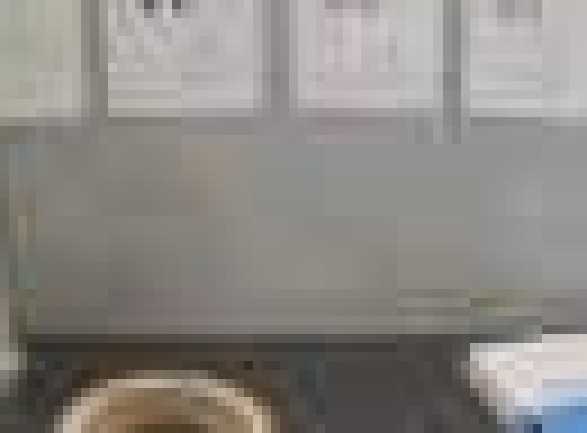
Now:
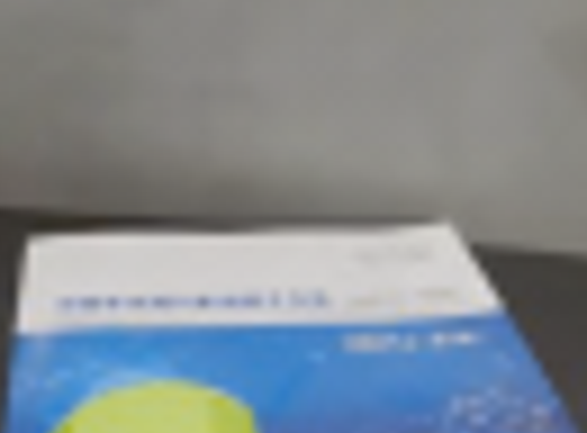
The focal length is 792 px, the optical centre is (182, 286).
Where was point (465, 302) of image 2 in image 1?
out of view
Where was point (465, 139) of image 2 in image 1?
out of view
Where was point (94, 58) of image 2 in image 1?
[493, 198]
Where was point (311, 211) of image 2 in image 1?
out of view
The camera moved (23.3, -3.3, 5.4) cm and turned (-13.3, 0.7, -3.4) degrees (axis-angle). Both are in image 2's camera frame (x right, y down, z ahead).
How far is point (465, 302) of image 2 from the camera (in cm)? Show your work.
Same point in image 1: out of view, so can't triangulate
Estimated depth ≈ 34.0 cm
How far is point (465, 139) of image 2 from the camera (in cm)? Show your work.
Same point in image 1: out of view, so can't triangulate
Estimated depth ≈ 38.5 cm
